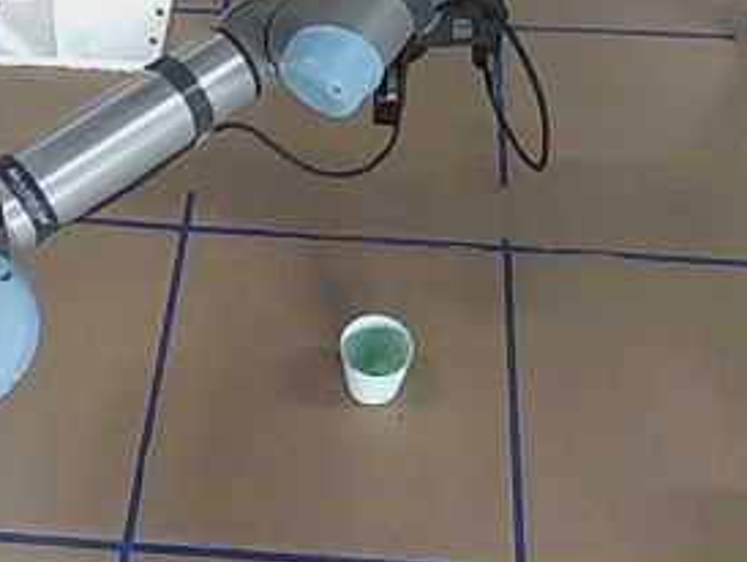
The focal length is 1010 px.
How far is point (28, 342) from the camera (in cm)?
65.9
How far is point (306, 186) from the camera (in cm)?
129.4
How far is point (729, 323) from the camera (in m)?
1.179
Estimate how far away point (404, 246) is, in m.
1.236
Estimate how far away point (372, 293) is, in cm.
119.9
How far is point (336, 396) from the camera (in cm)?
111.8
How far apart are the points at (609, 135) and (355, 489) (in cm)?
61.1
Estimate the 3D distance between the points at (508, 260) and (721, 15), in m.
0.566
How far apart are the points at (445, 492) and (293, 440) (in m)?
0.172
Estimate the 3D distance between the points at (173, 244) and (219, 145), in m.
0.170
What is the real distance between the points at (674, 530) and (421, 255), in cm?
42.2
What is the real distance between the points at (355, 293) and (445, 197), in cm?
18.8
